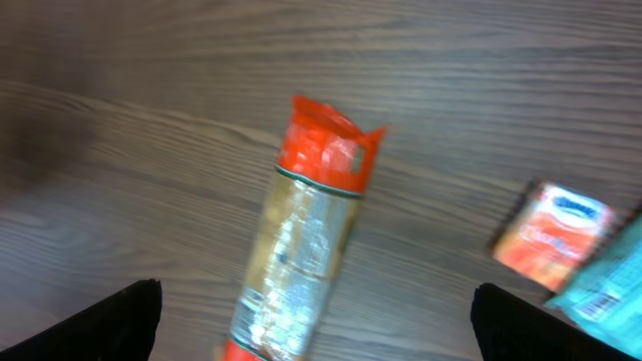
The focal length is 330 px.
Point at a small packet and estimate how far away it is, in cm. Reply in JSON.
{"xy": [558, 229], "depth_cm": 24.4}
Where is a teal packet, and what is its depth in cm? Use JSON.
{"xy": [600, 299], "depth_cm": 24.8}
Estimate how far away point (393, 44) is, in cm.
28.5
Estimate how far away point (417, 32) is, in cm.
27.9
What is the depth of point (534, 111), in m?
0.264
